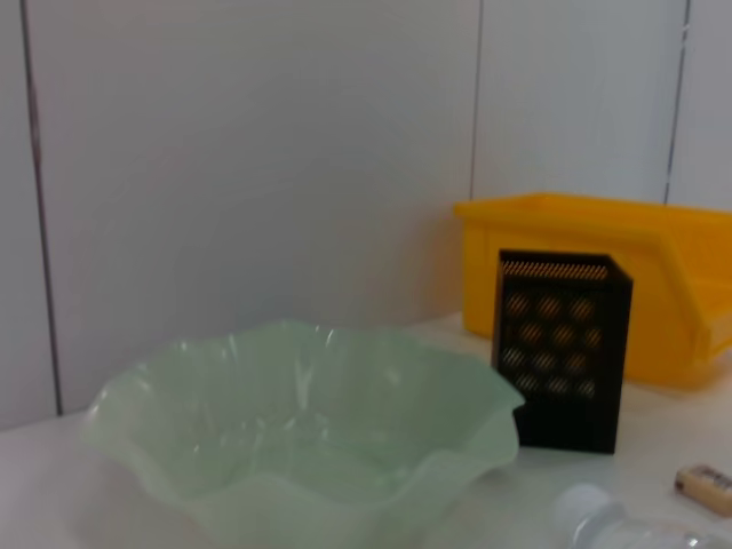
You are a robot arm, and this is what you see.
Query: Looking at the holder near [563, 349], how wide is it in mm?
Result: 74 mm or so.
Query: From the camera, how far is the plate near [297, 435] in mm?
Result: Depth: 427 mm.
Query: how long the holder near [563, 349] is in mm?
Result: About 127 mm, I think.
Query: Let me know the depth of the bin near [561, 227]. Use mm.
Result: Estimated at 540 mm.
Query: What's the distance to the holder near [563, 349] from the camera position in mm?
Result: Somewhere near 409 mm.
